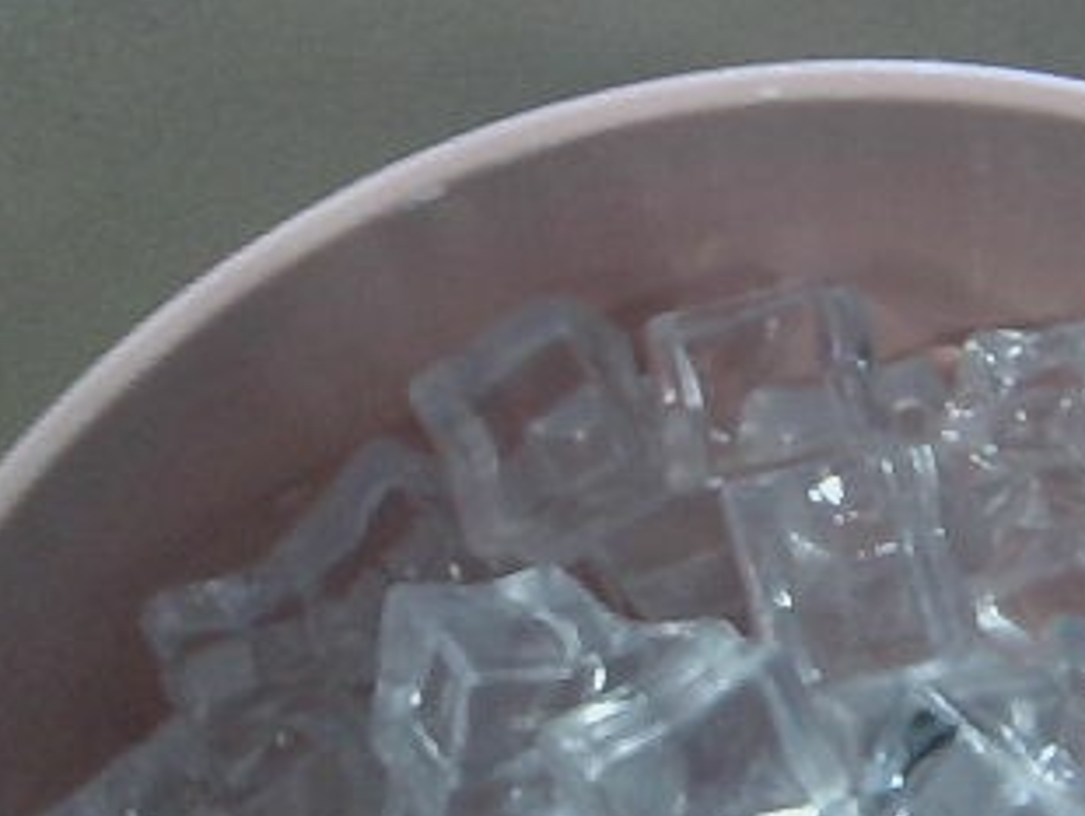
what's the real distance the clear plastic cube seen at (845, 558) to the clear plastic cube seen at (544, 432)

0.037 m.

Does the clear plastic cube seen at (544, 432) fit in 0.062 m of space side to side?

Yes.

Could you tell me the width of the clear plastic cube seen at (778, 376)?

0.024 m.

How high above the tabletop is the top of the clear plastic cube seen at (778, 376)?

0.058 m.

